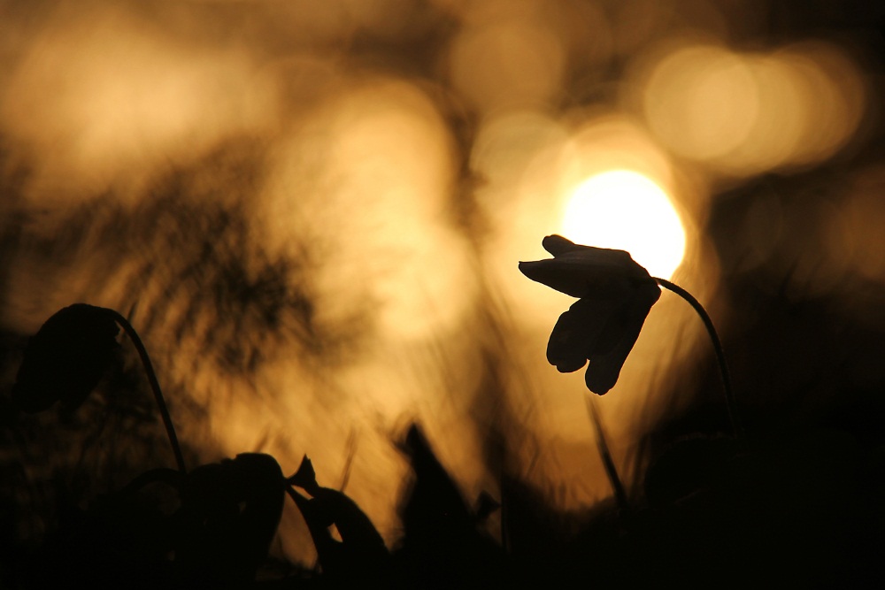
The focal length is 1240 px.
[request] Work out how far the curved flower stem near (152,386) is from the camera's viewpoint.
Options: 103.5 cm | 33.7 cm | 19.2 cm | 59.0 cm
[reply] 19.2 cm
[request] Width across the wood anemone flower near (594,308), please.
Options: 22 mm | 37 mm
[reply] 22 mm
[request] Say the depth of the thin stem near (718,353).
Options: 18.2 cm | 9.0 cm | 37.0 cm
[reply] 18.2 cm
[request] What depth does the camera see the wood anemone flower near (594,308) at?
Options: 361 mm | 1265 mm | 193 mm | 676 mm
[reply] 193 mm
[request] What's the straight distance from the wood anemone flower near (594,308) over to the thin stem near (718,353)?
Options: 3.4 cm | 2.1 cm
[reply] 2.1 cm
